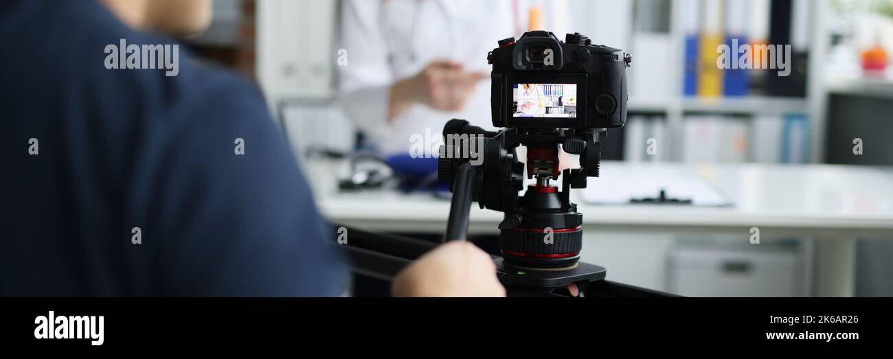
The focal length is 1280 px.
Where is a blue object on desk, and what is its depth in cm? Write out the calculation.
Position in the image: (416, 172)
Edge pixels: (385, 158), (448, 187)
Size in pixels = sqrt((448 - 385)**2 + (187 - 158)**2) = 69 px
Physical size ~ 13.2 cm
Depth = focal length * physical size / size in pixels = 1280 * 13.2 / 69 = 244.9 cm
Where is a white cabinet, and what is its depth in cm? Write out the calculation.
Position in the image: (735, 270)
Edge pixels: (670, 270), (799, 272)
Size in pixels = sqrt((799 - 670)**2 + (272 - 270)**2) = 129 px
Physical size ~ 34.3 cm
Depth = focal length * physical size / size in pixels = 1280 * 34.3 / 129 = 340.3 cm
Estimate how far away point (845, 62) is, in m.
3.720
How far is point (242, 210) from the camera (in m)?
1.188
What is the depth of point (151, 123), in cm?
118.4
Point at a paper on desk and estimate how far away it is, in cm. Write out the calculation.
Position in the image: (652, 187)
Edge pixels: (586, 187), (731, 202)
Size in pixels = sqrt((731 - 586)**2 + (202 - 187)**2) = 146 px
Physical size ~ 27.8 cm
Depth = focal length * physical size / size in pixels = 1280 * 27.8 / 146 = 243.7 cm
